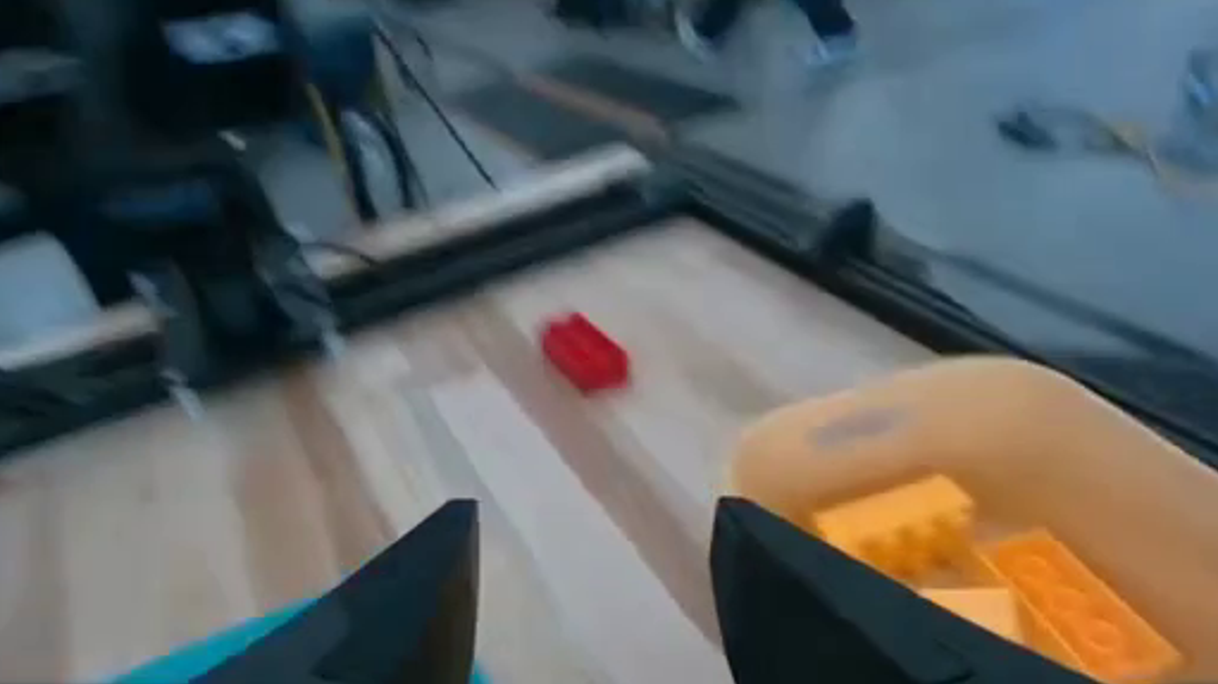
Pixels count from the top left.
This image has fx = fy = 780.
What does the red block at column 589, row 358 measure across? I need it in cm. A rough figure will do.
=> Around 4 centimetres, I'd say.
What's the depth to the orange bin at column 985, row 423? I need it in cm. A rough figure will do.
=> The depth is 32 centimetres.
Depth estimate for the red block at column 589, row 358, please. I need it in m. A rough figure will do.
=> It's roughly 0.47 metres from the lens.
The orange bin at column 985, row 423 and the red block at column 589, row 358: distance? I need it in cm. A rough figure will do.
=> Roughly 21 centimetres.
